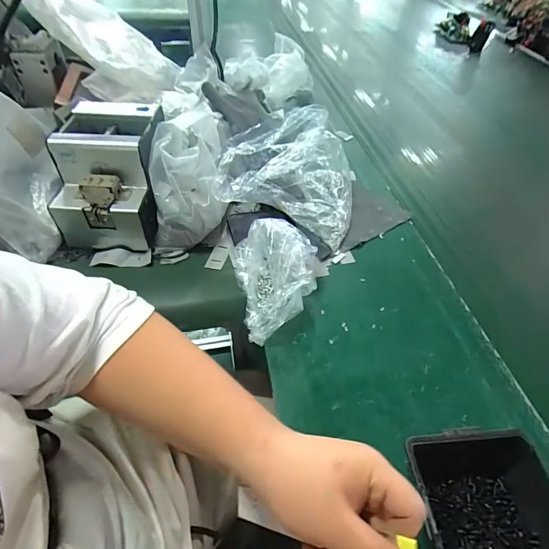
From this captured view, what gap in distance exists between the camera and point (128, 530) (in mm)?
362

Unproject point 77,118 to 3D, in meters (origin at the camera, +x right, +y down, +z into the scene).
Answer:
(-0.284, -0.225, 0.543)

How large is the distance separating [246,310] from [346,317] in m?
0.135

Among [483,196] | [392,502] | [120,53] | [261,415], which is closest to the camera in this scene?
[392,502]

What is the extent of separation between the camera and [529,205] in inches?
45.35

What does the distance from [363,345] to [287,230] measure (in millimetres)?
182

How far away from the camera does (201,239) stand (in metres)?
0.567

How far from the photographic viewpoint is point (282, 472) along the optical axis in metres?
0.268

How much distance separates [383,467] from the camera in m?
0.261

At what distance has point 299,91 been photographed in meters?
0.930

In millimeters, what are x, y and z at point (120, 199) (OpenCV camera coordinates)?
(-216, -105, 530)

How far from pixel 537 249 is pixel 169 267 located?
1096mm

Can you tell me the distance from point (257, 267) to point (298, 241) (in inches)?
2.76

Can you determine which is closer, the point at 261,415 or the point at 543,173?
the point at 261,415

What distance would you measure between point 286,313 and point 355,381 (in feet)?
0.380

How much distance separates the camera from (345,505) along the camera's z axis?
0.245 meters

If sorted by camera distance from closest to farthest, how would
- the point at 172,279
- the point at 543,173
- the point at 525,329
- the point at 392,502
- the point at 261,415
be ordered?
the point at 392,502 → the point at 261,415 → the point at 172,279 → the point at 525,329 → the point at 543,173

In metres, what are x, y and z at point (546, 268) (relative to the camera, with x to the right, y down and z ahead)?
(0.792, -0.016, 1.098)

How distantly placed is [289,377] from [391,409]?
0.119 m

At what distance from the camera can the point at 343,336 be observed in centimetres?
49.1

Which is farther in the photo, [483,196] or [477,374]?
[483,196]

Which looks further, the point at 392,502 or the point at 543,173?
the point at 543,173

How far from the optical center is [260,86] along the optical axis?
0.855 meters
